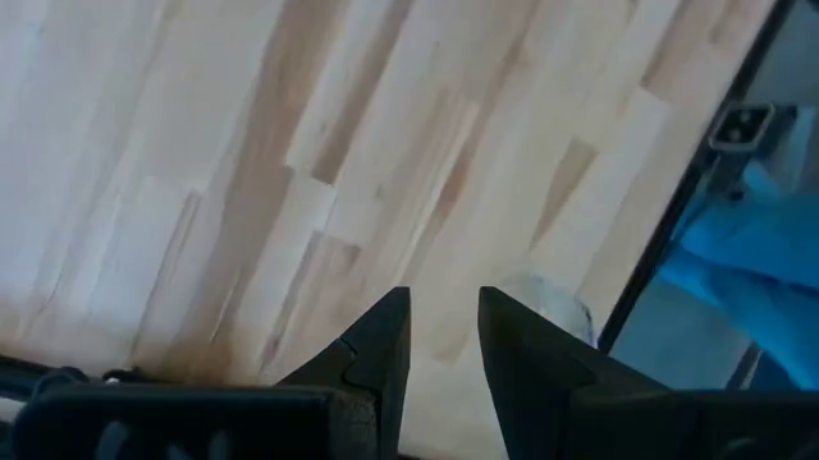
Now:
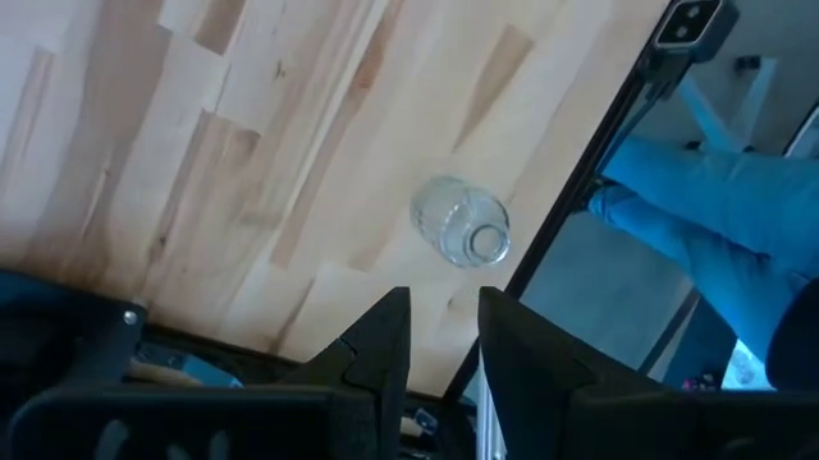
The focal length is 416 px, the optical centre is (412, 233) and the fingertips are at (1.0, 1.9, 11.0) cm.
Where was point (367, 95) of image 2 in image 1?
[454, 206]
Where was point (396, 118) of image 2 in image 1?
[478, 224]
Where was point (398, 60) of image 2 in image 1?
[480, 176]
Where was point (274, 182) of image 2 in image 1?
[372, 287]
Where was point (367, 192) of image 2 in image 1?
[453, 290]
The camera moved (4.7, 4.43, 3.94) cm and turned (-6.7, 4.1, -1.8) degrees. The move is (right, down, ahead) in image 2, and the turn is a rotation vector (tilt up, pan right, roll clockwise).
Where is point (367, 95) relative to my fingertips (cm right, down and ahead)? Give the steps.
Match in image 1: (454, 206)
Lens distortion: small
With the camera's turn undone = (454, 206) rotated by (6.7, -4.1, 1.8) degrees = (426, 158)
Parallax in y = 158 − 95 = 63 px
Pixels from centre = 158 − 233 = -75 px
Depth = (focal length × move down − pixels from centre × move ahead) / parallax = (416 × 4.43 − (-75) × 3.94) / 63 = (1842.88 − (-295.5)) / 63 = 2138.38 / 63 = 33.9 cm
Right of the camera = (x − centre x) × depth / focal length = (367 − 412) × 33.9 / 416 = -3.7 cm
Down from the camera = (y − centre y) × depth / focal length = (95 − 233) × 33.9 / 416 = -11.2 cm
From the fingertips = (right, down, depth) − fingertips = (-3.7, -11.2, 33.9) − (1.0, 1.9, 11.0) = (-4.7, -13.1, 22.9) cm
Is that point where the fingertips would close? no
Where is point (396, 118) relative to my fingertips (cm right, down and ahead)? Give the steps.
Match in image 1: (478, 224)
Lens distortion: small
With the camera's turn undone = (478, 224) rotated by (6.7, -4.1, 1.8) degrees = (449, 177)
Parallax in y = 177 − 118 = 59 px
Pixels from centre = 177 − 233 = -56 px
Depth = (focal length × move down − pixels from centre × move ahead) / parallax = (416 × 4.43 − (-56) × 3.94) / 59 = (1842.88 − (-220.64)) / 59 = 2063.52 / 59 = 35.0 cm
Right of the camera ≈ -1.4 cm
Down from the camera ≈ -9.8 cm
From the fingertips = (right, down, depth) − fingertips = (-1.4, -9.8, 35.0) − (1.0, 1.9, 11.0) = (-2.4, -11.7, 24.0) cm
Is that point where the fingertips would close? no
